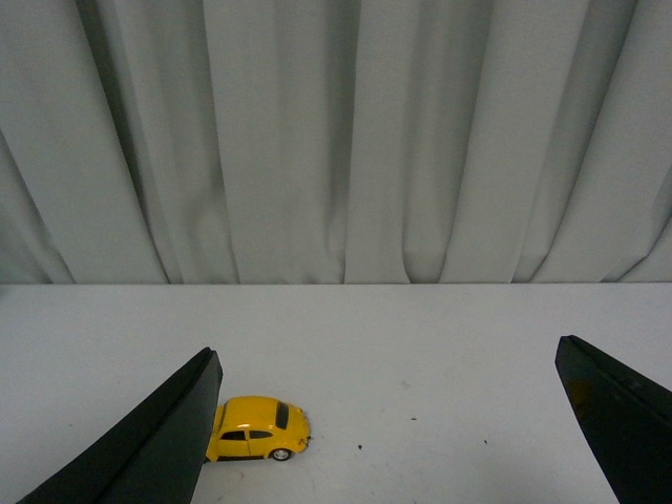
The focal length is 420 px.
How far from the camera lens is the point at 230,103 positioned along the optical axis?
1.372ft

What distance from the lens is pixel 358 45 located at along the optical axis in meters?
0.376

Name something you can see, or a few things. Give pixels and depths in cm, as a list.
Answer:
- yellow beetle toy (257,426): 33.7 cm

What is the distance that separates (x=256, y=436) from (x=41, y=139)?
389 mm

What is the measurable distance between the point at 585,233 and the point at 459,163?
0.190 meters

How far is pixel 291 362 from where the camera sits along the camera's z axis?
1.492 ft

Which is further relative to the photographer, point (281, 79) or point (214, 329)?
point (214, 329)

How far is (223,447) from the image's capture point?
0.343m

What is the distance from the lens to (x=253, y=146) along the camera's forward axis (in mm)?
444

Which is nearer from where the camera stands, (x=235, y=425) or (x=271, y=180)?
(x=235, y=425)

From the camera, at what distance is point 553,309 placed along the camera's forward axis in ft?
1.719

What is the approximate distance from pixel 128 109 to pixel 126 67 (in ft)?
0.145

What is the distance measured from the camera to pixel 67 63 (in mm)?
404

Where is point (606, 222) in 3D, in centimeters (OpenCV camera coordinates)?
(32.5, -4.2, 49.9)

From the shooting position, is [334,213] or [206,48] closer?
[206,48]

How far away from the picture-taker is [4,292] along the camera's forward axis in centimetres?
57.5

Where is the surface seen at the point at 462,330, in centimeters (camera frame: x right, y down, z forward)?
(14.9, 8.7, 49.5)

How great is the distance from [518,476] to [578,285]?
0.325 meters
